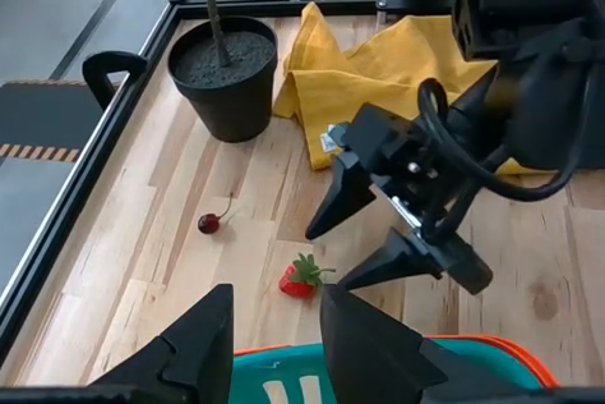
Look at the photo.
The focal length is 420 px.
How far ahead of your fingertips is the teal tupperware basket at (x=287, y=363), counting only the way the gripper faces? 12.4 centimeters
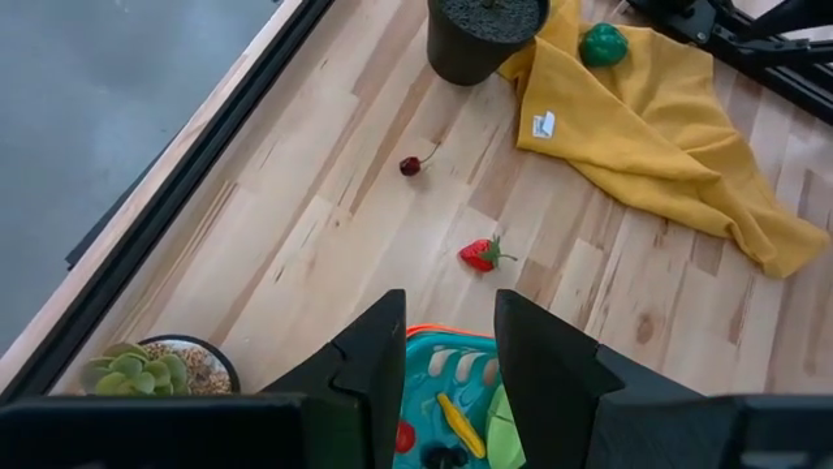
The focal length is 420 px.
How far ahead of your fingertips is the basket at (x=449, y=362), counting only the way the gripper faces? 24.0 centimeters
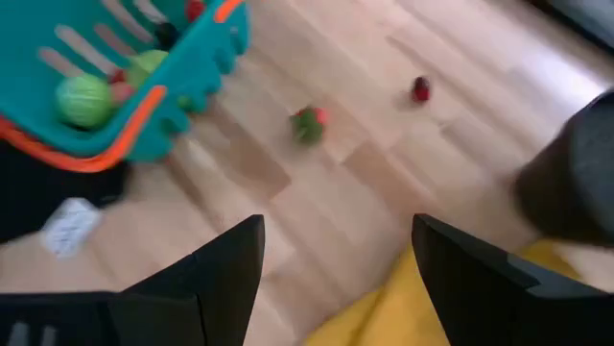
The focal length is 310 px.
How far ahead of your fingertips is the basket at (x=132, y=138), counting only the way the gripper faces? 12.3 centimeters
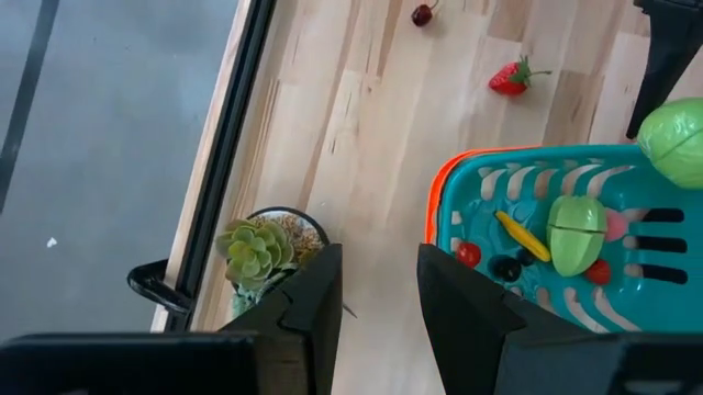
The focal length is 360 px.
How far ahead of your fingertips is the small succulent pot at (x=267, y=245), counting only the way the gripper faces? 18.7 centimeters
